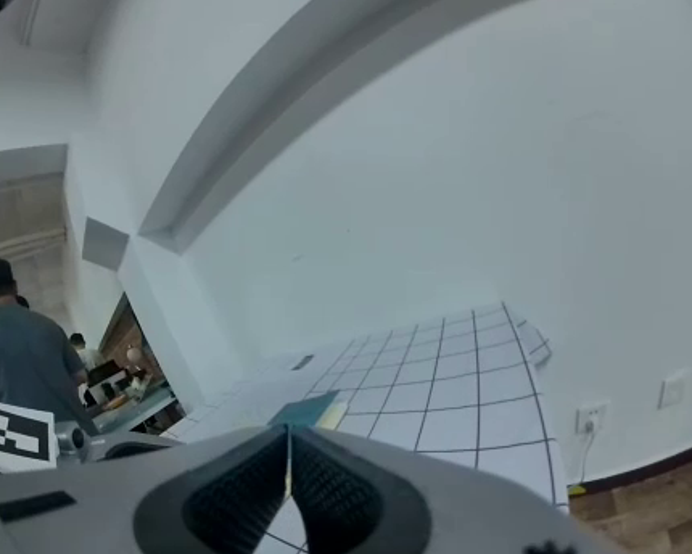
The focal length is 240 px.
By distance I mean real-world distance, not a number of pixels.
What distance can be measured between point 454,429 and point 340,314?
48.1cm

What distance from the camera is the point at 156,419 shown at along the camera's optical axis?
177.9 centimetres

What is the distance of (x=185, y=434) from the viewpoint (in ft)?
1.430

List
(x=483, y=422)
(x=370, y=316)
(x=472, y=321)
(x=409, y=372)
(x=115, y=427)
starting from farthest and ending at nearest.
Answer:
(x=115, y=427) → (x=370, y=316) → (x=472, y=321) → (x=409, y=372) → (x=483, y=422)

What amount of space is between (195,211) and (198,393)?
0.775 meters

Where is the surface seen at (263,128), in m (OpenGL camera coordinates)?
(-0.225, 0.448, -0.641)

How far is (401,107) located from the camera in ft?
1.656

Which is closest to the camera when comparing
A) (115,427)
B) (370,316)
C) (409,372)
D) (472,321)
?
(409,372)

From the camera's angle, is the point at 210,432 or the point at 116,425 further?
the point at 116,425

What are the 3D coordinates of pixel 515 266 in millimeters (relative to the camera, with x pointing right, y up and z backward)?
(369, 29, -498)

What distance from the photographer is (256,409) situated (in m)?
0.469

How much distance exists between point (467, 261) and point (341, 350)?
38.1 cm

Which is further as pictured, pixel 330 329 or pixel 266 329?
pixel 266 329

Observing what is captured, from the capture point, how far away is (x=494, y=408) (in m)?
0.250

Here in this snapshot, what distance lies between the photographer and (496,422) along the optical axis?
0.228m

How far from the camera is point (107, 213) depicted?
71.5 centimetres

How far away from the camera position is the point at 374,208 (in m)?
0.591

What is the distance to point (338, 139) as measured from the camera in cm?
57.7

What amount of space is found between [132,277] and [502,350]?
134.7cm

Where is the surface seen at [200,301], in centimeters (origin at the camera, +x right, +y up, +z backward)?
(-64.3, -10.3, -94.8)

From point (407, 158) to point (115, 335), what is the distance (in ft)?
10.513

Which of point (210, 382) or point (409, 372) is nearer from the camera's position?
point (409, 372)

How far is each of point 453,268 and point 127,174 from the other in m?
1.218
